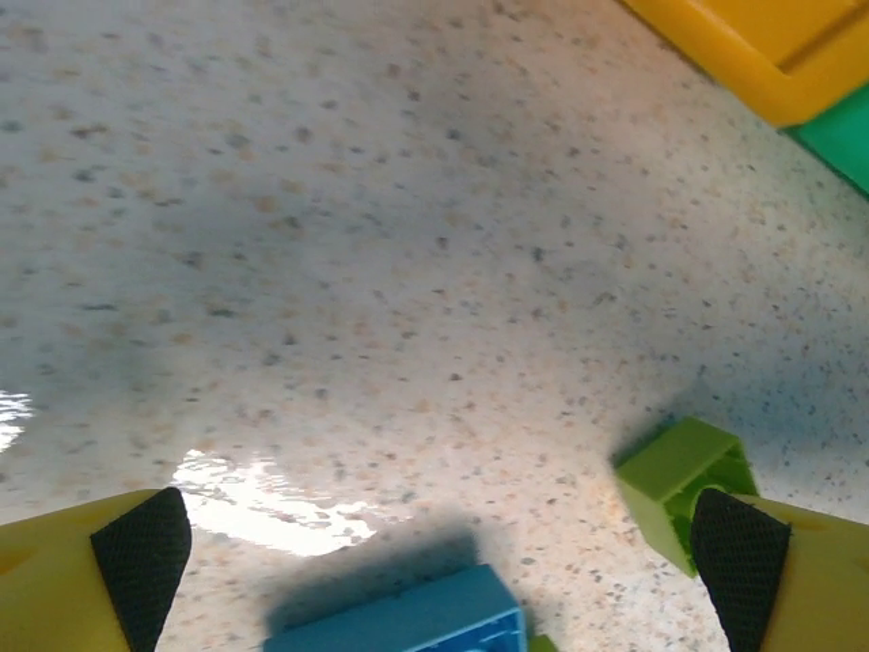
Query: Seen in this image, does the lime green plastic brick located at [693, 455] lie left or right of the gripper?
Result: Right.
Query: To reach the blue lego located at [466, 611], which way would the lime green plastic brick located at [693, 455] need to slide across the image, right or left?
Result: Left.
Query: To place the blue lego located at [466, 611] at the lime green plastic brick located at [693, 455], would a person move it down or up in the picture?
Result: Up.
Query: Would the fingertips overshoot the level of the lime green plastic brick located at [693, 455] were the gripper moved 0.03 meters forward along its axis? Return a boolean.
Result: False
